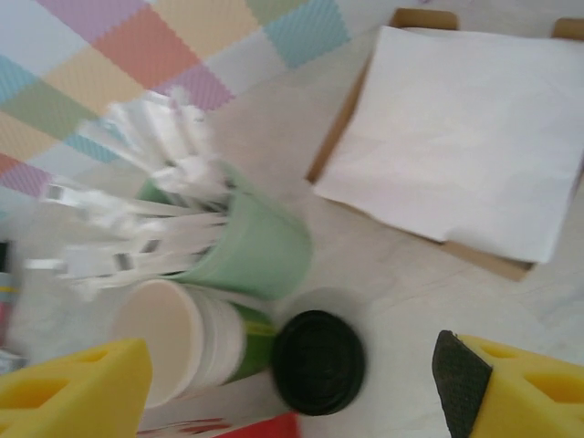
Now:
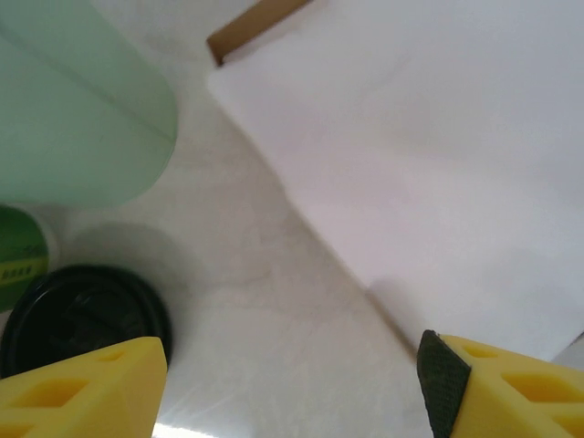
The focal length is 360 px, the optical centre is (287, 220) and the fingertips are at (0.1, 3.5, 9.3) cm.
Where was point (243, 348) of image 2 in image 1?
[406, 330]
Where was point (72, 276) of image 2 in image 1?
[297, 322]
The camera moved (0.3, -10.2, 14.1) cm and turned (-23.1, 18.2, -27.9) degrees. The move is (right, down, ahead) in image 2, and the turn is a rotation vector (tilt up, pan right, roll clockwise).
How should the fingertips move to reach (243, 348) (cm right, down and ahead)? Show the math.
Same point in image 1: (406, 330)
Lens distortion: small
With the camera's turn undone = (406, 330) rotated by (23.1, -18.2, 27.9) degrees = (262, 197)
Parallax in y = 197 - 348 = -151 px
Pixels from centre = 197 - 220 = -23 px
Depth = (focal length * move down - pixels from centre * move ahead) / parallax = (360 * (-10.2) - (-23) * 14.1) / (-151) = (-3672 - (-324.3)) / (-151) = -3347.7 / (-151) = 22.2 cm
Right of the camera = (x - centre x) * depth / focal length = (243 - 287) * 22.2 / 360 = -2.7 cm
Down from the camera = (y - centre y) * depth / focal length = (348 - 220) * 22.2 / 360 = 7.9 cm
From the fingertips = (right, down, depth) - fingertips = (-2.7, 7.9, 22.2) - (0.1, 3.5, 9.3) = (-2.8, 4.4, 12.9) cm
Would the fingertips close on that exact spot? no
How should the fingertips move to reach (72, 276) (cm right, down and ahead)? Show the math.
Same point in image 1: (297, 322)
Lens distortion: small
With the camera's turn undone = (297, 322) rotated by (23.1, -18.2, 27.9) degrees = (169, 144)
Parallax in y = 144 - 276 = -132 px
Pixels from centre = 144 - 220 = -76 px
Depth = (focal length * move down - pixels from centre * move ahead) / parallax = (360 * (-10.2) - (-76) * 14.1) / (-132) = (-3672 - (-1071.6)) / (-132) = -2600.4 / (-132) = 19.7 cm
Right of the camera = (x - centre x) * depth / focal length = (72 - 287) * 19.7 / 360 = -11.8 cm
Down from the camera = (y - centre y) * depth / focal length = (276 - 220) * 19.7 / 360 = 3.1 cm
From the fingertips = (right, down, depth) - fingertips = (-11.8, 3.1, 19.7) - (0.1, 3.5, 9.3) = (-11.9, -0.4, 10.4) cm
Would the fingertips close on that exact spot? no
